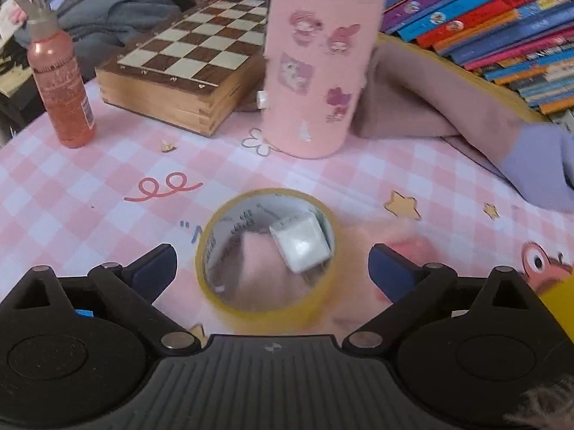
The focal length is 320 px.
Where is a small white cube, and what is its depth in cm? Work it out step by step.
Position in the image: (301, 239)
Edges: (279, 251), (322, 231)
Span in pixels = sqrt((322 - 279)**2 + (251 - 231)**2) = 47 px
Actual span ~ 2.8 cm
Depth = focal length * actual span / span in pixels = 320 * 2.8 / 47 = 19.1 cm
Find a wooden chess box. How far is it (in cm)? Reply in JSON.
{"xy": [182, 66], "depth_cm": 28.7}
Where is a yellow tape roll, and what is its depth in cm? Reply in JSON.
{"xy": [269, 254], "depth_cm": 19.5}
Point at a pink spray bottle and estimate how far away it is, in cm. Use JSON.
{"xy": [56, 79], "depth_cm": 21.4}
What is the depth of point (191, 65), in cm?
28.8
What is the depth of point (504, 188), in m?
0.292
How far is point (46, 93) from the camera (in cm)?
21.8
